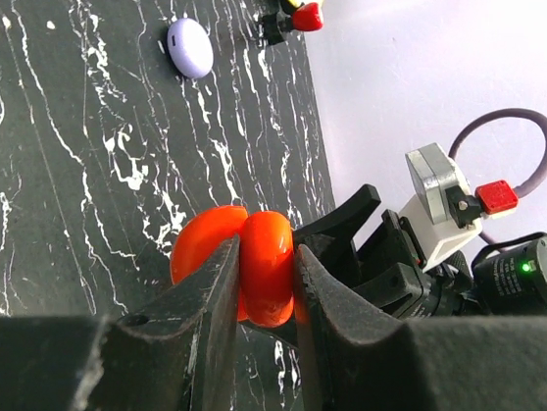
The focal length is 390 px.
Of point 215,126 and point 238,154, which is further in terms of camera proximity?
point 238,154

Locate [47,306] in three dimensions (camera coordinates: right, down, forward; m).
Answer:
(-0.116, 0.052, 0.195)

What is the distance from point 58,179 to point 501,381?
0.226m

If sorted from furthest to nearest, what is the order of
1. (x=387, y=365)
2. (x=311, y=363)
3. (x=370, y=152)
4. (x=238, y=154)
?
1. (x=370, y=152)
2. (x=238, y=154)
3. (x=311, y=363)
4. (x=387, y=365)

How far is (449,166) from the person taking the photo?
9.51 inches

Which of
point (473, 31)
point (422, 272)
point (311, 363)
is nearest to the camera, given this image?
point (311, 363)

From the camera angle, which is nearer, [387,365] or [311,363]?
[387,365]

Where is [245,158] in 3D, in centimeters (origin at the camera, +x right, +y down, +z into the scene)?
(-3.1, -5.2, 42.5)

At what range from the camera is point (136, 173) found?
0.873 feet

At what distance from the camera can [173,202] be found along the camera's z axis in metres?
0.300

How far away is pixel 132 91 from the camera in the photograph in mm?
271

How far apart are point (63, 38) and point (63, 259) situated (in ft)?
0.421

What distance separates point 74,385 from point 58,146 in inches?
8.33

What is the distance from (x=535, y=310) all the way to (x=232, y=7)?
41.5 centimetres

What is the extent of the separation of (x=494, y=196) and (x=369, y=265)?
9.7 centimetres

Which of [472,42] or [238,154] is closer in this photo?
[238,154]

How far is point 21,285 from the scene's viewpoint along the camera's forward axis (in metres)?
0.184

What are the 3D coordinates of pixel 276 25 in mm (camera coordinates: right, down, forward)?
(5, -245, 517)

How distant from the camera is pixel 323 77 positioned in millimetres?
750

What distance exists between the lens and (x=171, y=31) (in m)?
0.308

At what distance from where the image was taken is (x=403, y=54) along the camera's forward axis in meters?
0.695

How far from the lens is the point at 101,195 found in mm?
235

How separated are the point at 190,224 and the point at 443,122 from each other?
0.666 m
